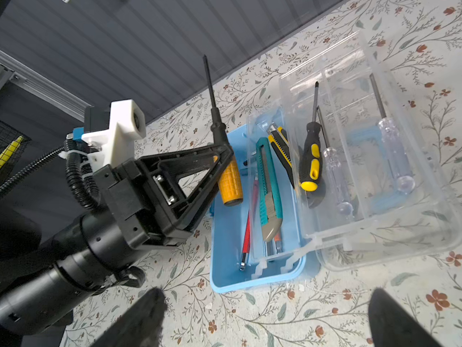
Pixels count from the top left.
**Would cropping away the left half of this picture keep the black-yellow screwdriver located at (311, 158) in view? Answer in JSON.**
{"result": "yes"}

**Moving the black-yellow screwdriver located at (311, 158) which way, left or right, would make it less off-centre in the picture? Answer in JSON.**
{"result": "left"}

